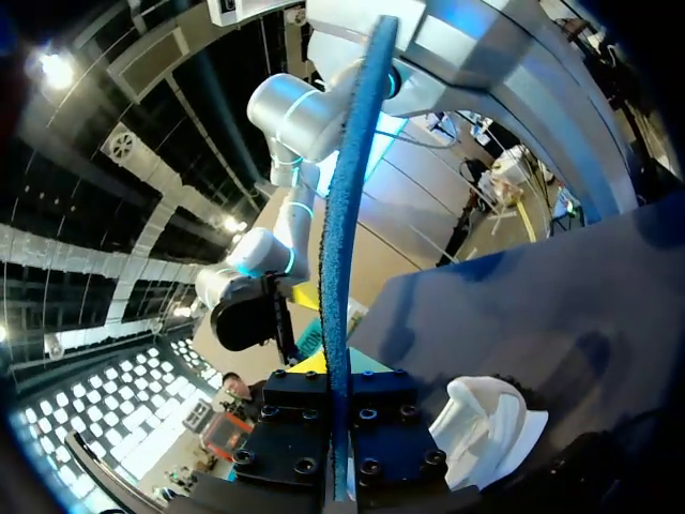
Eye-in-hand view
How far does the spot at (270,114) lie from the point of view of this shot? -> The depth is 31 cm.
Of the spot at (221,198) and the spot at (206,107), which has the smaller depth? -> the spot at (206,107)
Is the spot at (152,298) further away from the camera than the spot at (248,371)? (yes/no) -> Yes.
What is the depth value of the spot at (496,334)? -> It's roughly 27 cm from the lens.
